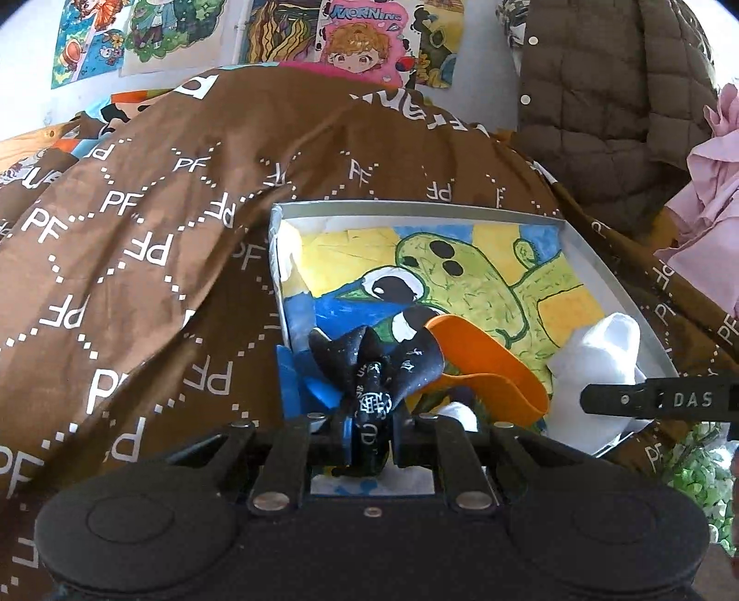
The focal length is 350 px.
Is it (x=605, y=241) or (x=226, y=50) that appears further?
(x=226, y=50)

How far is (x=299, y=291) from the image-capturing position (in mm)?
221

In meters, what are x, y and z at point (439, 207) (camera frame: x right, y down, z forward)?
(0.066, -0.111, 0.327)

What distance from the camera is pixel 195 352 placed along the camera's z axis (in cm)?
19.9

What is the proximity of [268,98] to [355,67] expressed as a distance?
47.9 centimetres

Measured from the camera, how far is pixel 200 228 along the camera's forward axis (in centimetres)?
23.7

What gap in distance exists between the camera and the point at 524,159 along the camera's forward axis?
49.3 centimetres

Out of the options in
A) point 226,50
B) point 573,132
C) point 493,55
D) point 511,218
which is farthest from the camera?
point 493,55

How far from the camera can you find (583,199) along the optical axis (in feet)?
1.657

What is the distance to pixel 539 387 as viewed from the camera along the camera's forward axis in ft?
0.659

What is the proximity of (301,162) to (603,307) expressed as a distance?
0.370 meters

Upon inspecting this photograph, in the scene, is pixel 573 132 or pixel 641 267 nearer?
pixel 641 267

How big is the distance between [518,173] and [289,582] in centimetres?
49.9

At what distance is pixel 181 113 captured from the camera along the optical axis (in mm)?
291

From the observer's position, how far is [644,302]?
324 millimetres

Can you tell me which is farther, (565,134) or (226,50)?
(226,50)

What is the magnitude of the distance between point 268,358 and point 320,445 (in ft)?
0.477

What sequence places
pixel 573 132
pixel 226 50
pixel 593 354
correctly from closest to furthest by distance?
1. pixel 593 354
2. pixel 573 132
3. pixel 226 50

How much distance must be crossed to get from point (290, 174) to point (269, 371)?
19.7cm

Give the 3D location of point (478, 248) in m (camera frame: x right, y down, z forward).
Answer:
(0.108, -0.073, 0.343)

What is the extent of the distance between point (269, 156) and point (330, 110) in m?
0.106

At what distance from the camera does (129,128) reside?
0.246 m

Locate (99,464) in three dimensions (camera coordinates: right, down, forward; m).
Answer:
(-0.136, 0.072, 0.119)
